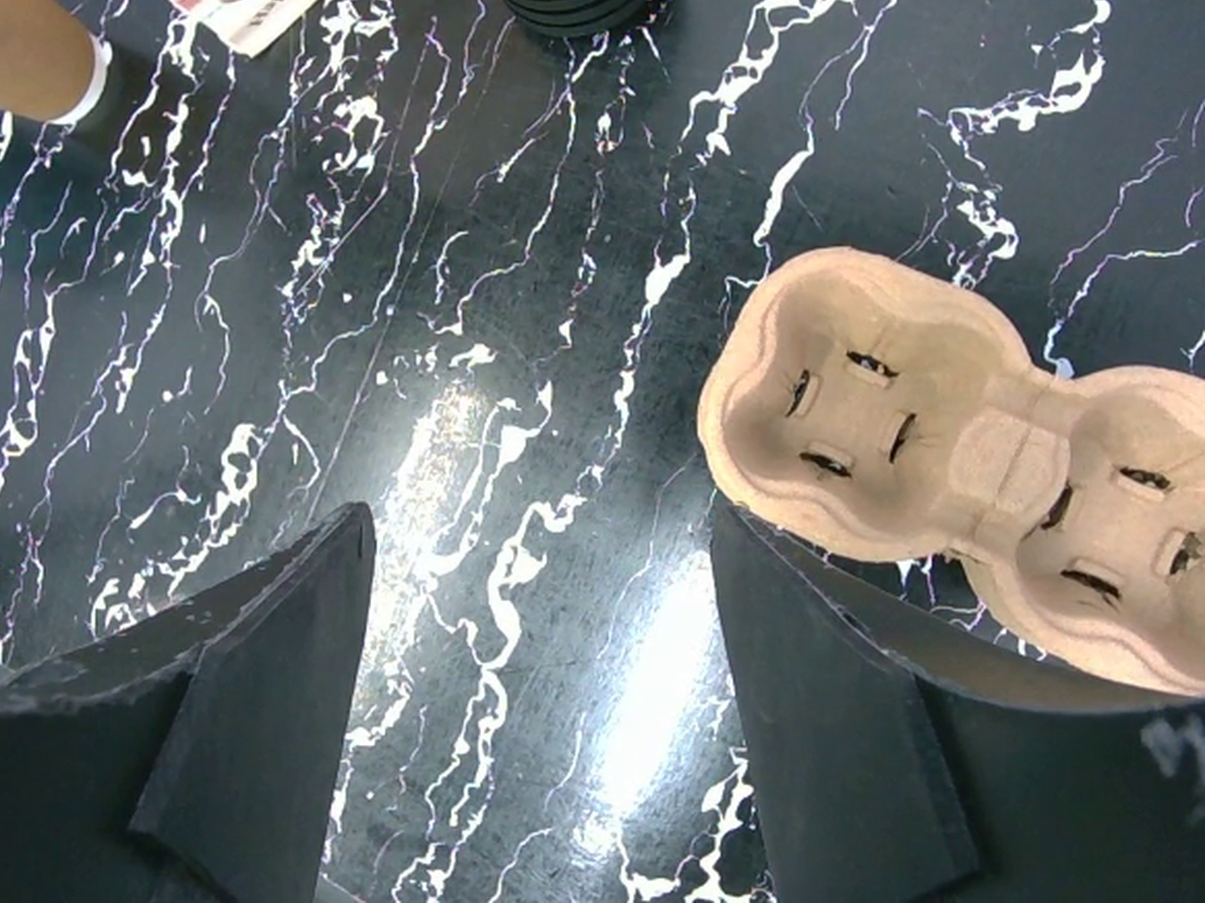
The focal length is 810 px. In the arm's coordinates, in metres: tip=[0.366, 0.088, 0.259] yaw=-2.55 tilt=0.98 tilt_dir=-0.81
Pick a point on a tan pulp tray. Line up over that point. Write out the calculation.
Tan pulp tray: pixel (880, 417)
Where the gripper would land: (678, 499)
Offset right in the picture: about 0.087 m
Offset up in the picture: about 0.033 m
Picture right, in the arm's axes = (cos(yaw), sin(yaw)) = (cos(-2.55), sin(-2.55)) = (-0.830, -0.558)
Picture up, in the arm's axes = (-sin(yaw), cos(yaw)) = (0.558, -0.830)
Move = offset right * picture right + offset up * picture up = 0.087 * (-0.830, -0.558) + 0.033 * (0.558, -0.830) = (-0.054, -0.076) m
New position = tip + move = (0.366, 0.088) + (-0.054, -0.076) = (0.312, 0.012) m
Distance to move = sqrt((-0.054)^2 + (-0.076)^2) = 0.093 m
Lined up before moving (within 0.02 m)? 0.093 >= 0.02, so no
